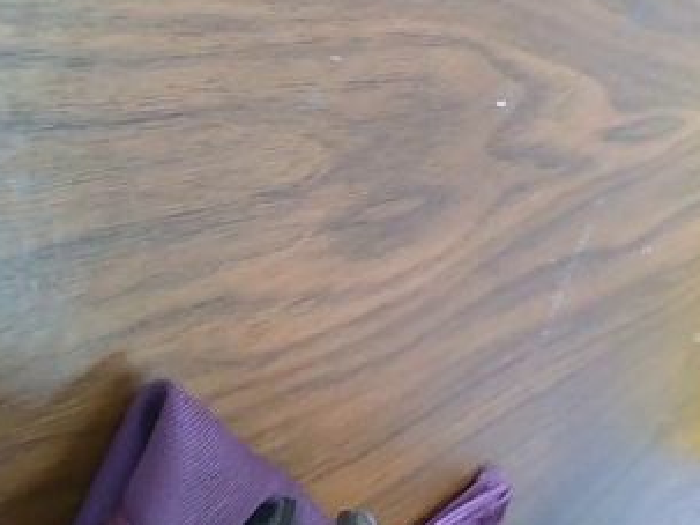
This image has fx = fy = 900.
Given the surface at column 329, row 26 and the surface at column 514, row 102, return the one farther from the camera.
the surface at column 514, row 102
Given the surface at column 338, row 38 and the surface at column 608, row 507, return the one farther from the camera.
the surface at column 608, row 507
Please give distance of the surface at column 338, row 38 from the surface at column 319, row 132. In cm, please.
1.4 centimeters
Now find how far the surface at column 329, row 26 is from the surface at column 405, row 58. In cm, please.
2.1 centimeters
Compute the depth of the surface at column 405, row 58 in camera coordinates. In cm, please.
15.8 centimeters
I need to know: is the surface at column 319, row 132 over 5.8 centimeters from the camera? Yes or no?
yes
I'd like the distance from the camera to the surface at column 252, row 422. In cm, please.
14.8 centimeters
Can you estimate how far the surface at column 252, row 422 is from the surface at column 514, row 102 (cm)?
8.9 centimeters
